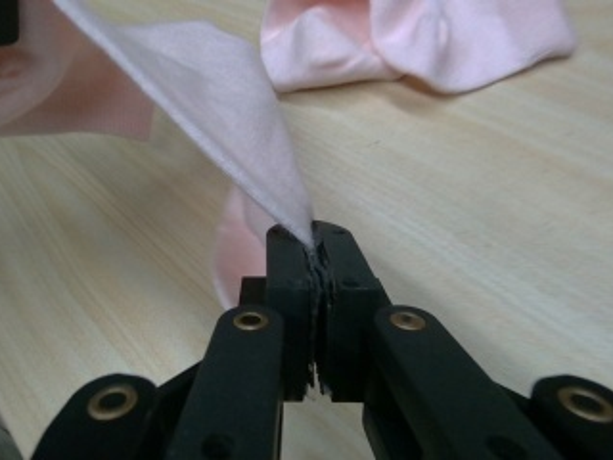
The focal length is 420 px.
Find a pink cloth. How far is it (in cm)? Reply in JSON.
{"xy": [460, 43], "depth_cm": 16.1}
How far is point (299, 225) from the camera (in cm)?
9.6
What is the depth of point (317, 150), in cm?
16.4
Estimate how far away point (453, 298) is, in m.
0.126
